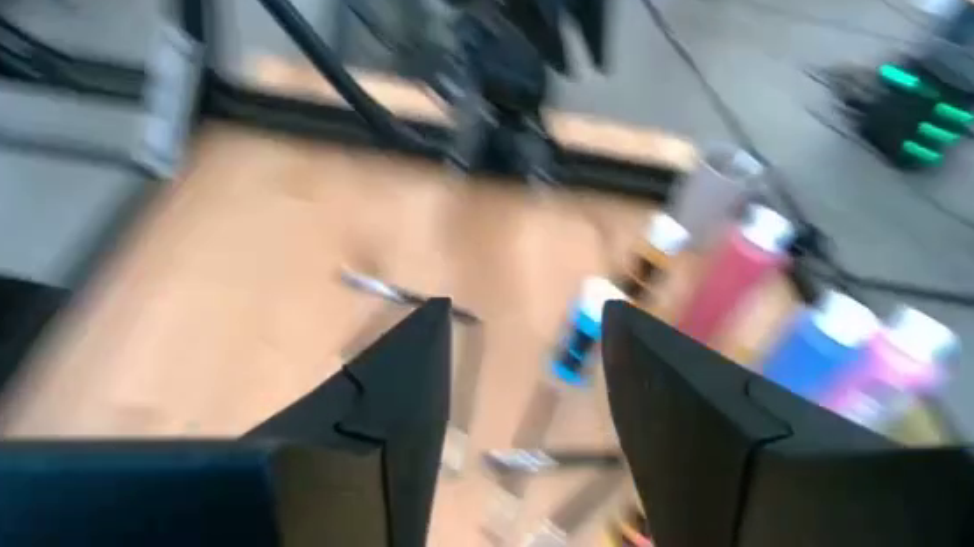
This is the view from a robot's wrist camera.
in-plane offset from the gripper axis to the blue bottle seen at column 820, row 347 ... right 23.4 cm; down 16.9 cm
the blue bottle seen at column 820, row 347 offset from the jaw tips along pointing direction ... 25.5 cm
